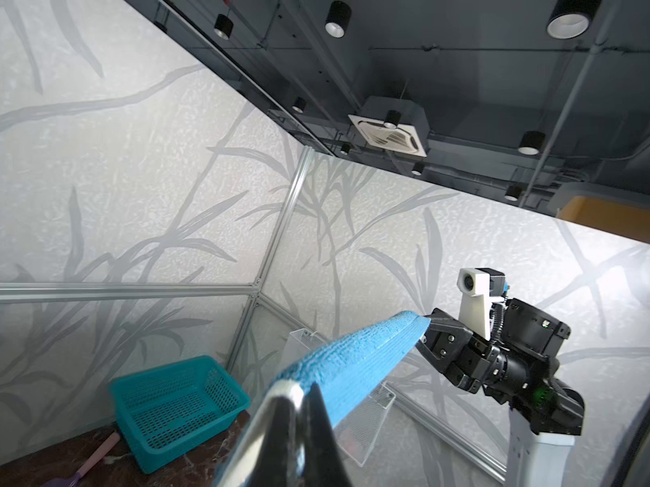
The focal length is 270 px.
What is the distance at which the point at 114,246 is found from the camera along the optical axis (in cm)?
61.2

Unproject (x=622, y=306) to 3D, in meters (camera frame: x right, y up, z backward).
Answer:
(0.626, -0.124, -0.641)

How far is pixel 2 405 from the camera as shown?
0.532m

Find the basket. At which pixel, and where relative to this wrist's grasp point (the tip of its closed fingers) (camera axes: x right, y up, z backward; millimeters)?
[174, 405], offset (-493, -452, -775)

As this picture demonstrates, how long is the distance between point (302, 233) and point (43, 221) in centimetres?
72.0

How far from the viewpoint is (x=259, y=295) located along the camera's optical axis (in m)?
1.086

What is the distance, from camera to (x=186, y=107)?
2.088ft

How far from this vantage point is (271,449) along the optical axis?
64 millimetres

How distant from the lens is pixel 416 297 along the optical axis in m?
0.836

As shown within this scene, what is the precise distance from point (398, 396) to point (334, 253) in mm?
448

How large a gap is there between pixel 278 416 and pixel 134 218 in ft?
2.374

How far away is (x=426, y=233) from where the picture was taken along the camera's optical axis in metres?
0.841

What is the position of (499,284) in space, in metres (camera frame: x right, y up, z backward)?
(0.228, -0.051, -0.385)

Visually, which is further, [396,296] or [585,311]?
[396,296]

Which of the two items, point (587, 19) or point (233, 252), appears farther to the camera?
point (587, 19)

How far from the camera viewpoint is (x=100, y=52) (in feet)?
1.557

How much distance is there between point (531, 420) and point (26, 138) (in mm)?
911

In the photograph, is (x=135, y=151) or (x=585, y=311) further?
(x=585, y=311)
